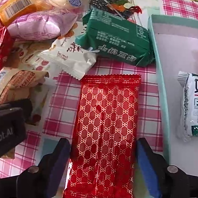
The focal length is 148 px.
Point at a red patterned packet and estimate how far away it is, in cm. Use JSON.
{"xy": [105, 137], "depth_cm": 12.2}
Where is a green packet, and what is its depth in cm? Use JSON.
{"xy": [120, 41], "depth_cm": 12.6}
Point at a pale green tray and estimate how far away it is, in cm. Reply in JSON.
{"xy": [156, 48], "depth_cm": 12.7}
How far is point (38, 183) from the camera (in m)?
0.066
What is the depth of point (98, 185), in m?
0.107
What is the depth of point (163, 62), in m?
0.153
